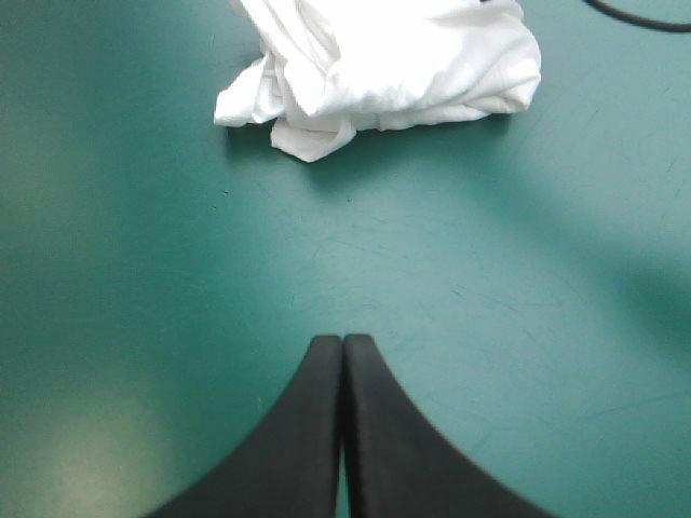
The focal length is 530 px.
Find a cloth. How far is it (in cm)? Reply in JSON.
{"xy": [349, 67], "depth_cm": 34.0}
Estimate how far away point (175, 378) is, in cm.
34.7
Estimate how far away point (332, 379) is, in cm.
9.5
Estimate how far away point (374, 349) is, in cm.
10.6
